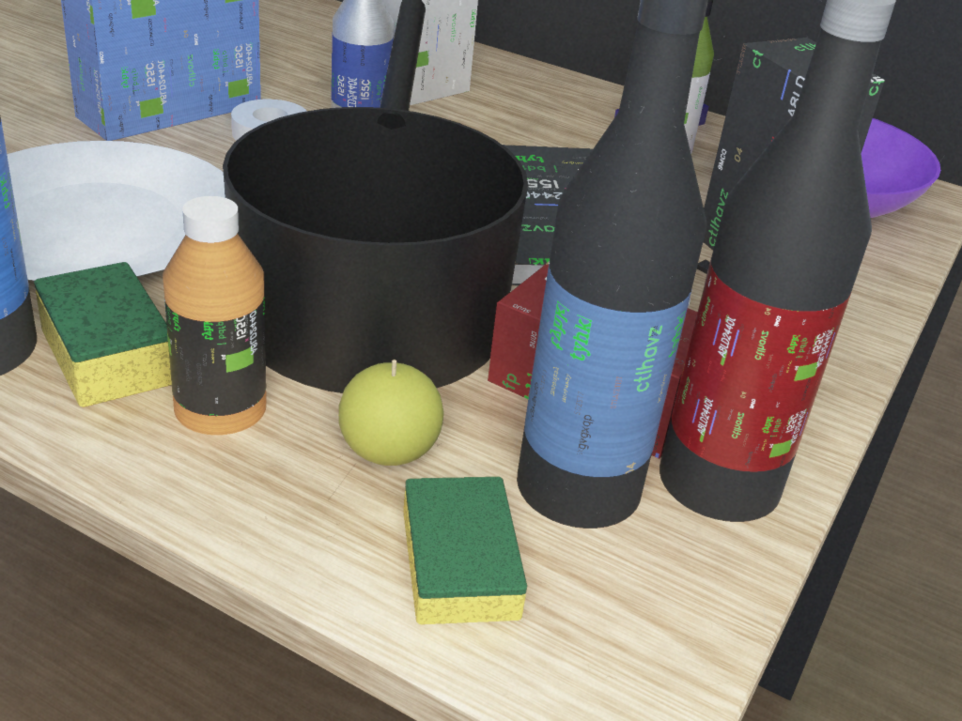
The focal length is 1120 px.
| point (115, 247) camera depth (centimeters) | 84 |
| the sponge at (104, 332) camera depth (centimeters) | 69 |
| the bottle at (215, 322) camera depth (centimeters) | 63 |
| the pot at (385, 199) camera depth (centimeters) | 86 |
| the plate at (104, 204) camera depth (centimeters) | 89 |
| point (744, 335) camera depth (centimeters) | 59 |
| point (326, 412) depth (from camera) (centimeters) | 71 |
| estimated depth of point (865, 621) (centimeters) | 173 |
